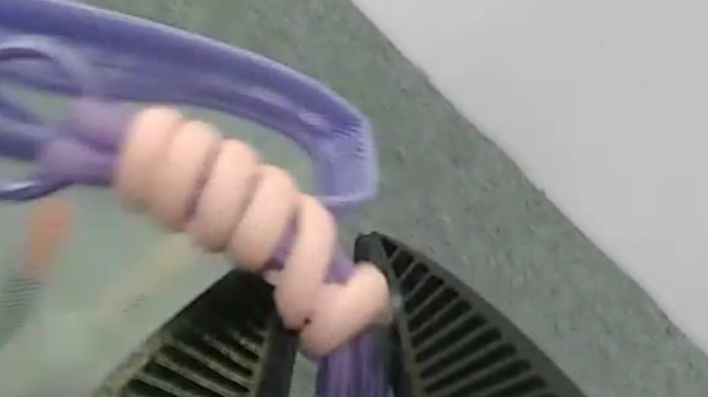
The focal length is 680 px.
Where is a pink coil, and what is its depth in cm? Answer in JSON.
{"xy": [204, 184], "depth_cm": 10.1}
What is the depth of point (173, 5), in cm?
44.0
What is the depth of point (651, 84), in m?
0.512
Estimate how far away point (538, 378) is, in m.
0.088
